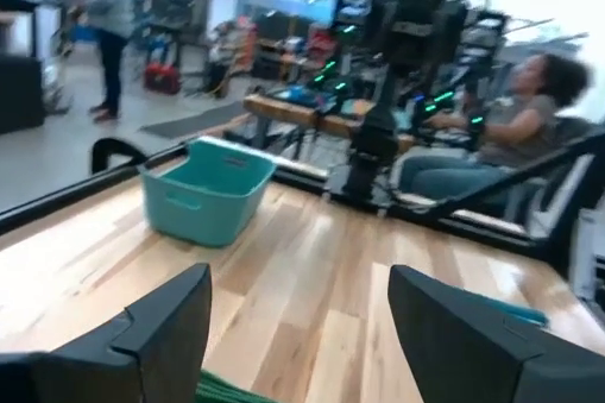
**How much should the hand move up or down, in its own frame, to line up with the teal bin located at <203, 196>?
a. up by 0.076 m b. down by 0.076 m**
b

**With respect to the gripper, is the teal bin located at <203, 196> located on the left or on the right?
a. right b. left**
b

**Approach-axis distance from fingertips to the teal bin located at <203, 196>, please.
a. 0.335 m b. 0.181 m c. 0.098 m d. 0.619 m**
a

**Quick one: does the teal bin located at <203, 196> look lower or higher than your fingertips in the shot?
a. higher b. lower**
a

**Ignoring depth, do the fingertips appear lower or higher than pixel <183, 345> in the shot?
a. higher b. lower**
a

